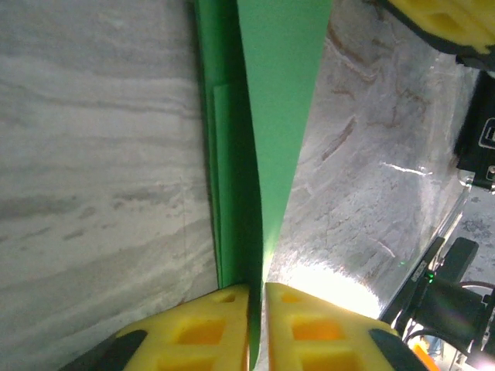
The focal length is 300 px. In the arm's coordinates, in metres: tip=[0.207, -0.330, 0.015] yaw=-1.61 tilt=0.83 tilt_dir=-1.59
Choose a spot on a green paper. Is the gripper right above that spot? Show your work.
Green paper: at (257, 103)
Going straight down, the gripper lands at: (245, 293)
Gap right in the image ≈ 0.001 m
Gap up in the image ≈ 0.058 m
Image right, in the arm's axes = (cos(yaw), sin(yaw)) = (cos(-1.61), sin(-1.61)) = (-0.039, -0.999)
Image up, in the arm's axes = (-sin(yaw), cos(yaw)) = (0.999, -0.039)
Move = gap right · image right + gap up · image up = 0.001 · (-0.039, -0.999) + 0.058 · (0.999, -0.039) = (0.058, -0.003) m
Target = tip + move = (0.207, -0.330) + (0.058, -0.003) = (0.265, -0.333) m
Distance to move = √(0.058² + (-0.003)²) = 0.058 m
Lined up (within 0.02 m)? 0.058 ≥ 0.02, so no
